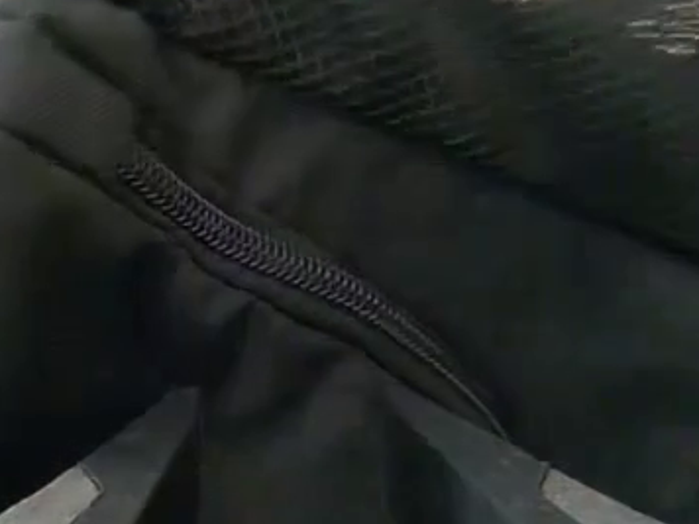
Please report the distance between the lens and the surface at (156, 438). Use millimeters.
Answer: Its depth is about 77 mm.
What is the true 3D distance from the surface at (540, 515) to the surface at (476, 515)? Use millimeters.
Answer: roughly 10 mm
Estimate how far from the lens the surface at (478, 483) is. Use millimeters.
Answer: About 73 mm.
